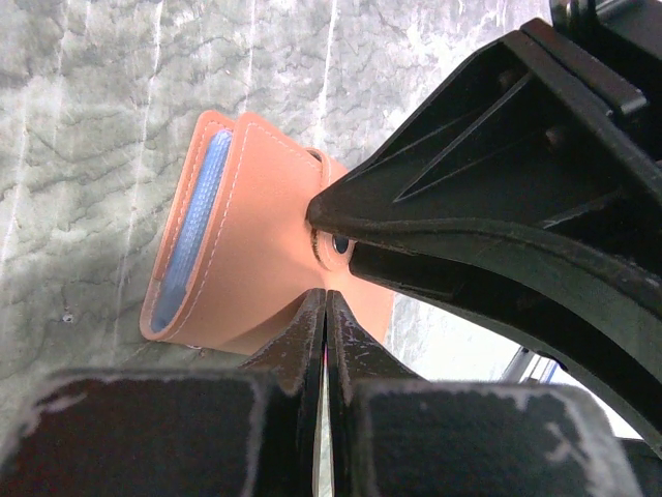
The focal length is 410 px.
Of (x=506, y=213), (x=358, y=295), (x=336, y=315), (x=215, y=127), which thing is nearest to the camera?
(x=506, y=213)

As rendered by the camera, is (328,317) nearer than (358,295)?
Yes

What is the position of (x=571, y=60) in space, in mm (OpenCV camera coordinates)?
(54, -42, 89)

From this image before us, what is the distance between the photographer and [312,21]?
171 mm

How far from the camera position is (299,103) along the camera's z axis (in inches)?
6.62

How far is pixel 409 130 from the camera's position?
0.127 metres

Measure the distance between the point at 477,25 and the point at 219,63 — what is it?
0.247 metres

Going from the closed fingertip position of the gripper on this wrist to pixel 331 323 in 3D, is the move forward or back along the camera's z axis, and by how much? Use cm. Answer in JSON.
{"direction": "back", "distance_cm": 3.9}

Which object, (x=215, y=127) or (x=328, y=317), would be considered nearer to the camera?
(x=328, y=317)

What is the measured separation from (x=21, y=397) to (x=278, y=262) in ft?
0.250

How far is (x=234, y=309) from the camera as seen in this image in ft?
0.399

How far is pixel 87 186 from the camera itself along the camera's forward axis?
110mm

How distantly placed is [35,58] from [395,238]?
4.02 inches

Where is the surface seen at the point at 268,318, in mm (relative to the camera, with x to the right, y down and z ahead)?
(-20, 22, 132)

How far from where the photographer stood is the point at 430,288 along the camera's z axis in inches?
5.09

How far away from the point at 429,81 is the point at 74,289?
0.740 feet

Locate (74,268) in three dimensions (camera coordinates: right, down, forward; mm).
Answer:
(-69, 5, 108)

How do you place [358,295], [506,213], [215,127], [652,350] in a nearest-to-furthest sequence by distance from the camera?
1. [652,350]
2. [506,213]
3. [215,127]
4. [358,295]

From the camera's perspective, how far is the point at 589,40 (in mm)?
94

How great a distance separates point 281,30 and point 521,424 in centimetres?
16.6

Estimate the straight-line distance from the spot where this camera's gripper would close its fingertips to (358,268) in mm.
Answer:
16

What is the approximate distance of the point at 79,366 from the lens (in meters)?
0.110

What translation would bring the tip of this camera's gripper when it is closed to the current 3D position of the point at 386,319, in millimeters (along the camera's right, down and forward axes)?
(25, 13, 39)

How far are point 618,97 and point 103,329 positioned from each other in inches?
5.34

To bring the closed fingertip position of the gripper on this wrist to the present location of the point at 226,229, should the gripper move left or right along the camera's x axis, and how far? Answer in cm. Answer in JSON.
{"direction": "left", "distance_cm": 3.1}

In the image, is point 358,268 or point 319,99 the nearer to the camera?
point 358,268

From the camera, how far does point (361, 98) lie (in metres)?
0.200
